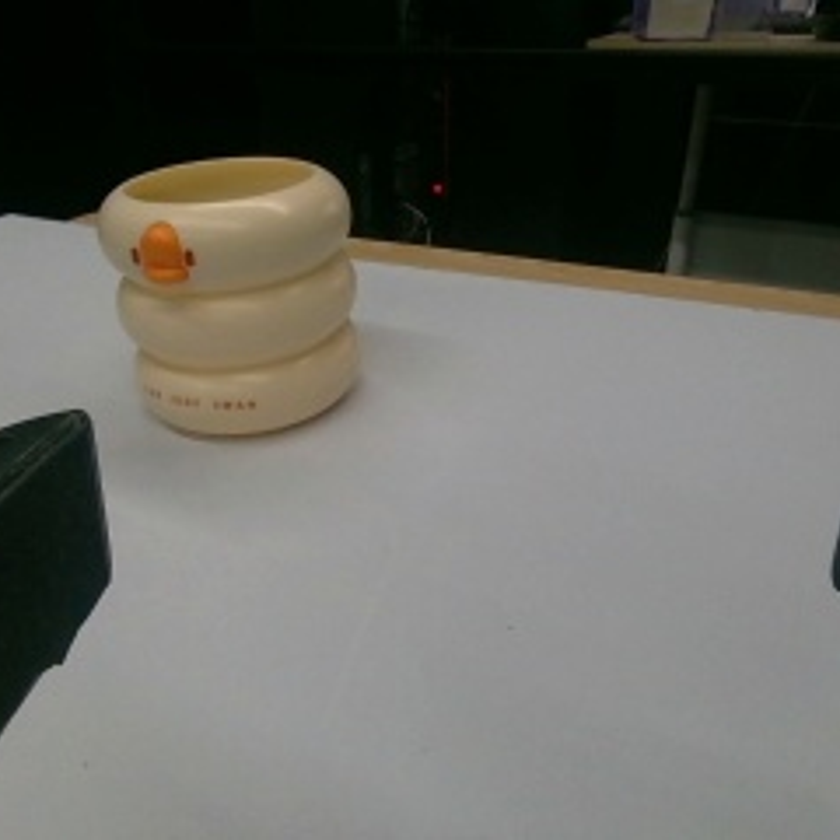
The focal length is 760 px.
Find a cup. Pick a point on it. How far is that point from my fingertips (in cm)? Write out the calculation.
Where the fingertips would meet: at (468, 463), depth ≈ 11.2 cm
Cup: at (232, 295), depth ≈ 28.9 cm
Ahead = object depth - fingertip depth = 28.9 - 11.2 = 17.7 cm
Right of the fingertips ≈ -7.6 cm
Down from the fingertips ≈ -5.4 cm
Straight-line distance = √(ahead² + right² + down²) = √(17.7² + (-7.6)² + (-5.4)²) = 20.0 cm
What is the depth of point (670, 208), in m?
1.604
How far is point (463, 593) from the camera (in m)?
0.239
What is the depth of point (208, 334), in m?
0.291
